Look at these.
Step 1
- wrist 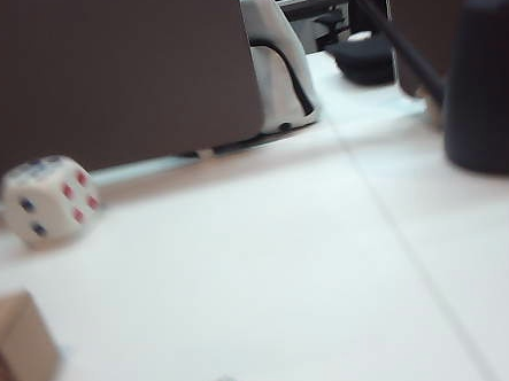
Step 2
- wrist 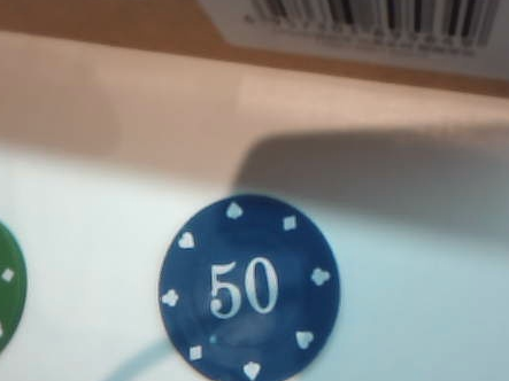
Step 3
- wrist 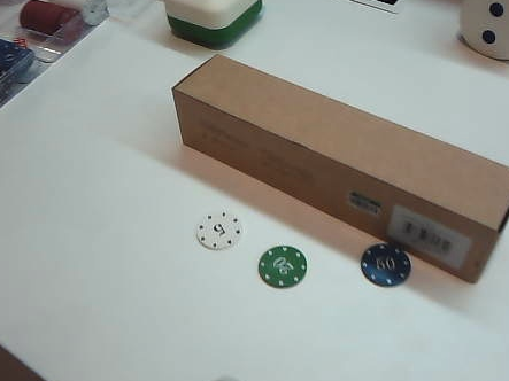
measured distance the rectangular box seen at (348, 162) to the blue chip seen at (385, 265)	8.8 centimetres.
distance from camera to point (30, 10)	61.2 centimetres.
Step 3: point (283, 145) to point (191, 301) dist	14.2 centimetres.
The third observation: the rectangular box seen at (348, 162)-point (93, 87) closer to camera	The rectangular box seen at (348, 162).
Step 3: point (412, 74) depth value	55.9 centimetres.
